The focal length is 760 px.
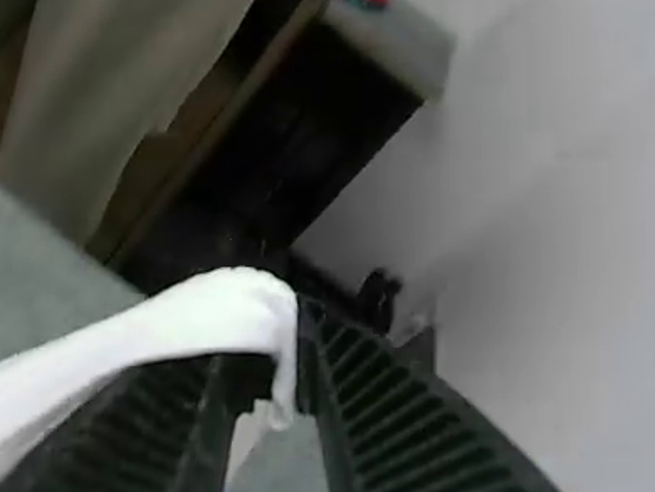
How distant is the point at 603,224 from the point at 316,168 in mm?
690

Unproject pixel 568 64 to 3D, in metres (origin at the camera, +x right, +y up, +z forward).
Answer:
(0.406, 0.305, 1.264)

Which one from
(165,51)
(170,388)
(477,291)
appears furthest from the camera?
(477,291)

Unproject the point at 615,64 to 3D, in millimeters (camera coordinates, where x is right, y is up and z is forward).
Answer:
(440, 277, 1148)

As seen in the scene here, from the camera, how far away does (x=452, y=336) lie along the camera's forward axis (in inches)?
50.04

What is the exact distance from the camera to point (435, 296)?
1402mm

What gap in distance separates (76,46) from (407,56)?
0.684 meters

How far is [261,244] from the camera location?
1.691 meters

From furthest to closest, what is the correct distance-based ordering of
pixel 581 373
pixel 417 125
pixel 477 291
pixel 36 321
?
pixel 417 125, pixel 477 291, pixel 581 373, pixel 36 321

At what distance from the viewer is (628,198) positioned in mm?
964

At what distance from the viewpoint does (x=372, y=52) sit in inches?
49.16

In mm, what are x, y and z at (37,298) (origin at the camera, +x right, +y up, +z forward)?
(-196, -35, 524)

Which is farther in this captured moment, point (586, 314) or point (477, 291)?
point (477, 291)

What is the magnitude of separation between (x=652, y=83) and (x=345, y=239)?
0.749 meters

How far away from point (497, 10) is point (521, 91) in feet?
0.705

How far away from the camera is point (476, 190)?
1.423 metres

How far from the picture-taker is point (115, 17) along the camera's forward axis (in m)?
0.729

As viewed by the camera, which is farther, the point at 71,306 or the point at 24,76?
the point at 24,76

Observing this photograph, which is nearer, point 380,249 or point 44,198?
point 44,198

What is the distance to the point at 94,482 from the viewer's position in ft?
0.289

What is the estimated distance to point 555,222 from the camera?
1.115 m

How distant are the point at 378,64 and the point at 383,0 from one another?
0.177m

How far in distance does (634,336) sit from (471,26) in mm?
855
